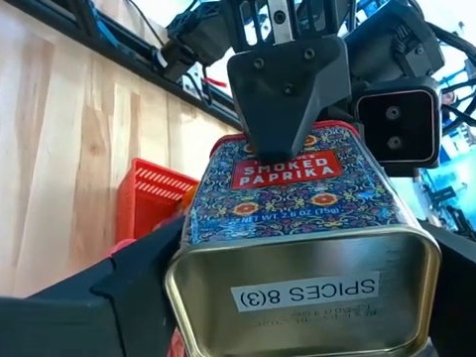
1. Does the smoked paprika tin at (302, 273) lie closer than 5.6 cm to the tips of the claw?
Yes
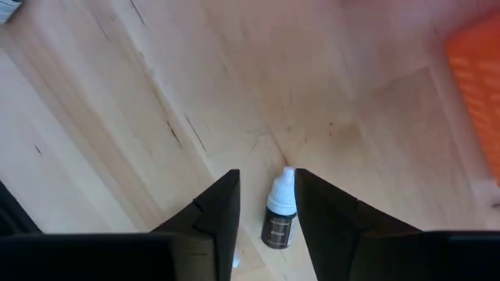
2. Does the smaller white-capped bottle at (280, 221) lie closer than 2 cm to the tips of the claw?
No
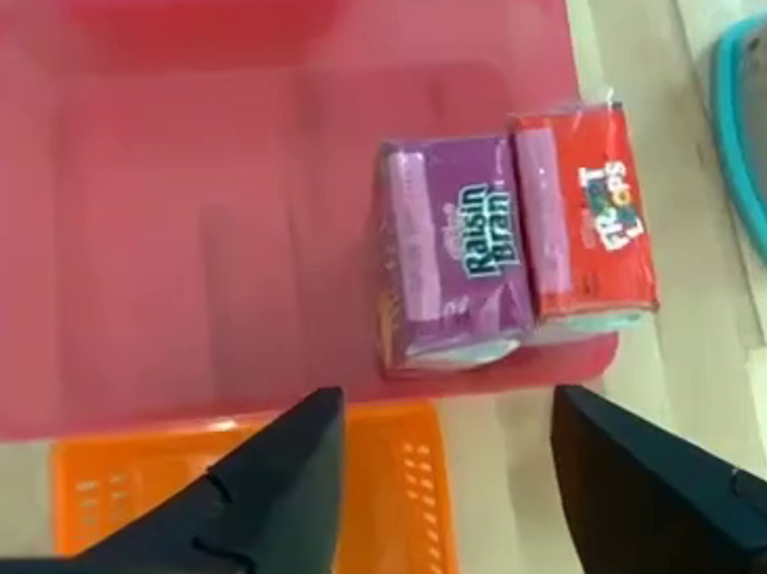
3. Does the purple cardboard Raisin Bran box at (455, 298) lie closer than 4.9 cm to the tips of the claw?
No
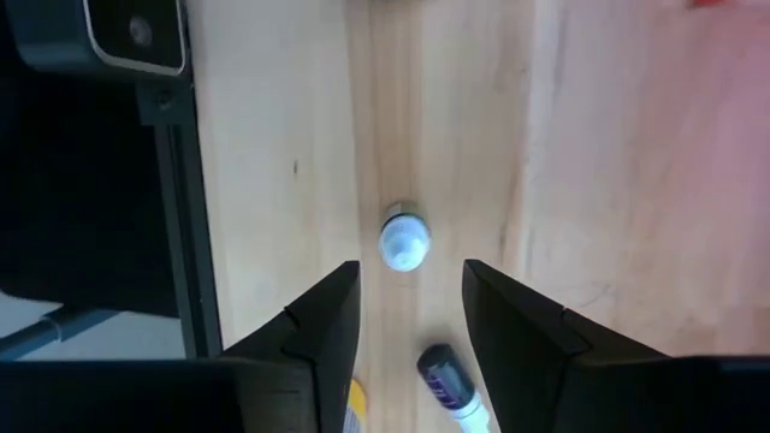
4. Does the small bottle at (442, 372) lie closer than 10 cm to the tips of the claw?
Yes
